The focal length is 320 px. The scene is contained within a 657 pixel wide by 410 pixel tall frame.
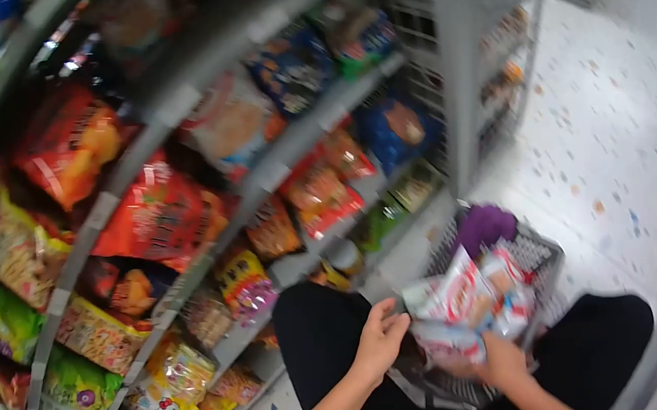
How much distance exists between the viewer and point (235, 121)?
480 millimetres

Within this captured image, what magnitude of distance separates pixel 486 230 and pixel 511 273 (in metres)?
0.128

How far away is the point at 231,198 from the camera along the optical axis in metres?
0.538

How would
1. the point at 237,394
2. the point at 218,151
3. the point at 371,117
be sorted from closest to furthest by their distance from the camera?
the point at 218,151 < the point at 371,117 < the point at 237,394

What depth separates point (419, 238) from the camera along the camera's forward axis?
39.20 inches

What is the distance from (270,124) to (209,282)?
378 millimetres

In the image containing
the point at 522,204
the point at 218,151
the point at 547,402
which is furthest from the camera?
the point at 522,204

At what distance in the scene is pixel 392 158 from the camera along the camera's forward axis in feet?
2.229

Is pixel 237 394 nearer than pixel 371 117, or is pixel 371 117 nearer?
pixel 371 117

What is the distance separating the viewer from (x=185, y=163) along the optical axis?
0.511m

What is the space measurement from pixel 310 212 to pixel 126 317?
1.438 feet

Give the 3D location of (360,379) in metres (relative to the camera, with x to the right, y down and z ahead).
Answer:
(0.036, 0.234, 0.374)

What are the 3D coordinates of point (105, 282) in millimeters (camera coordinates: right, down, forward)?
(-344, 108, 377)

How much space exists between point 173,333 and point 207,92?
52.4cm

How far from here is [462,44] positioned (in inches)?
17.44

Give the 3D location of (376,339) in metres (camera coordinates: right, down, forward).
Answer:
(0.063, 0.189, 0.411)

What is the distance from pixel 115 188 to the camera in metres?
0.335

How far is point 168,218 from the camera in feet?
1.234

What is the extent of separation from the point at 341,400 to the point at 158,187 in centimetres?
35.5

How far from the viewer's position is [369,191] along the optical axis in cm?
70.8

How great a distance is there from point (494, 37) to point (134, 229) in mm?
695

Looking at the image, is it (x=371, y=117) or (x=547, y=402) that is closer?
(x=547, y=402)
